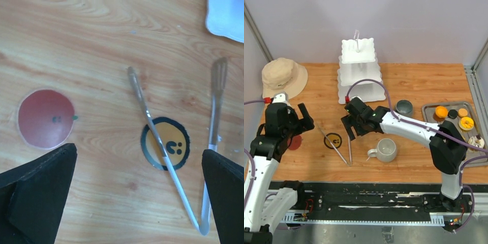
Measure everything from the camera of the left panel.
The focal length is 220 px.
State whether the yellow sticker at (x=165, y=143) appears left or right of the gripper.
right
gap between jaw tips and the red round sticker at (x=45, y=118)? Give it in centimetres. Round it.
22
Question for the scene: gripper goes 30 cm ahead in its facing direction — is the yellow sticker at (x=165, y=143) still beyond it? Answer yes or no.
No.
